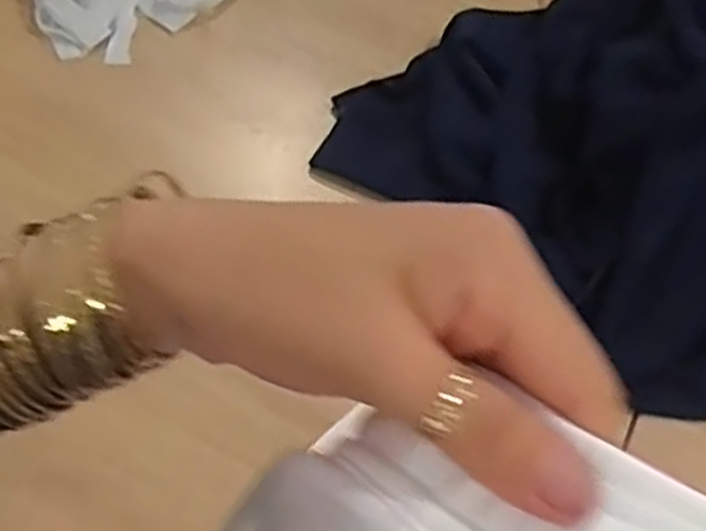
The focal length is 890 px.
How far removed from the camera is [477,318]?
20.5 cm

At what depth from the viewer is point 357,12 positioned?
0.714 metres

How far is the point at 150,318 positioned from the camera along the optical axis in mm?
224

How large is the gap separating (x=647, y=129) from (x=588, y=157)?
3.9cm

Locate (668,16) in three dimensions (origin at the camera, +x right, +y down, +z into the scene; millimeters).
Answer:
(202, -161, 583)

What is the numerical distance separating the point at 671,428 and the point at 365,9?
15.43 inches

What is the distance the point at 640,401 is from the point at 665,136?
0.531ft

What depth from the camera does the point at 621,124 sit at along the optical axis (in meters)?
0.577

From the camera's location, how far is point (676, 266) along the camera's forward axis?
543 millimetres

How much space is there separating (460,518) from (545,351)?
0.139ft

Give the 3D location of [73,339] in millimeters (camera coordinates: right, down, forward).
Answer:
(-72, 19, 225)

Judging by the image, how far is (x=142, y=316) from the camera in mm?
224

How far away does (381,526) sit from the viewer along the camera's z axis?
20.7cm

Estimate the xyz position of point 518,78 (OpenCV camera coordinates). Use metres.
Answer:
(0.115, -0.132, 0.633)

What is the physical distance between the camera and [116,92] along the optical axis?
0.666 meters

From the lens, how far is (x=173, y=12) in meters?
0.701
